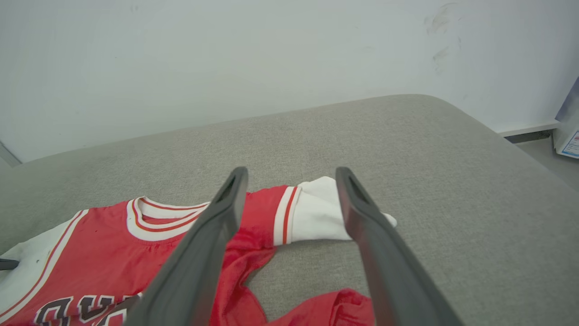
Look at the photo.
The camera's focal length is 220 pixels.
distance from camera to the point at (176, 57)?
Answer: 555mm.
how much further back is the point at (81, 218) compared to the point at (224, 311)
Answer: 99mm.
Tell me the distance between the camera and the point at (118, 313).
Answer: 171mm.
